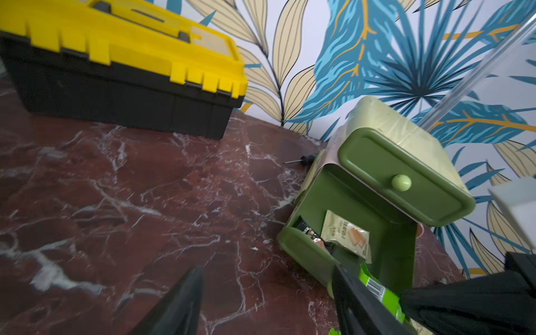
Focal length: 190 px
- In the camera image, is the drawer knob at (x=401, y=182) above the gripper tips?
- yes
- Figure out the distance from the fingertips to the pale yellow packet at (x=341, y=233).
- 26.3 centimeters
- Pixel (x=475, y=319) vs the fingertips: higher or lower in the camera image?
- lower
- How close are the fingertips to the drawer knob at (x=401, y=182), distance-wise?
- 27.1 centimeters
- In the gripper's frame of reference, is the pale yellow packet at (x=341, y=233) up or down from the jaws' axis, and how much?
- down 15.1 centimeters
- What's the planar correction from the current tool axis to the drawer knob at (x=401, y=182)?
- right 19.8 centimeters, down 5.7 centimeters
